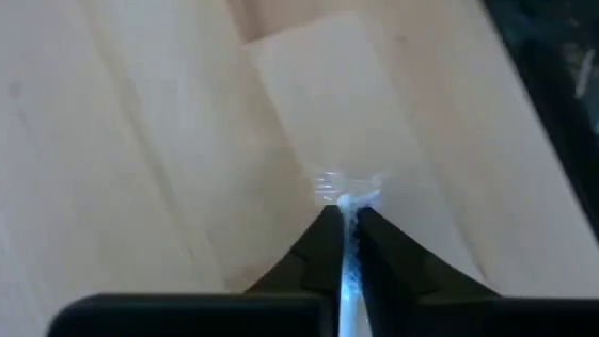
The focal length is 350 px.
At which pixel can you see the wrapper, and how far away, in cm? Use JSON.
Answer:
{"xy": [346, 188], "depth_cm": 12.0}

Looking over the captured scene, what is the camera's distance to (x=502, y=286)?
122 millimetres

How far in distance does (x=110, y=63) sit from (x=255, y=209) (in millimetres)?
67

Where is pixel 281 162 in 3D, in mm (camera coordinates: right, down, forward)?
(-6, -2, 118)

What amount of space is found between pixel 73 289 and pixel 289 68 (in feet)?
0.320

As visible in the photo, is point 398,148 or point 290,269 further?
point 398,148

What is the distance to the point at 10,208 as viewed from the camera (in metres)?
0.107

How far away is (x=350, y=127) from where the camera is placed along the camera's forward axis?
0.122m

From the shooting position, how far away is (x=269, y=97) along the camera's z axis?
12.0cm

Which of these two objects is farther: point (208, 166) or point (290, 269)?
point (208, 166)

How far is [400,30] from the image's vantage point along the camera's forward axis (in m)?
0.129

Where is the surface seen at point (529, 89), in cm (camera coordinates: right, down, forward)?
(9.1, -3.2, 13.2)

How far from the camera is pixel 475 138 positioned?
12.8cm

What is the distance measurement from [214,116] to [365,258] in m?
0.068

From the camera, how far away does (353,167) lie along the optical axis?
12.1cm

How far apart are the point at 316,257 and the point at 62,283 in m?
0.083

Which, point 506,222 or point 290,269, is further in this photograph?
point 506,222

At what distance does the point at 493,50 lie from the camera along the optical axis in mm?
133
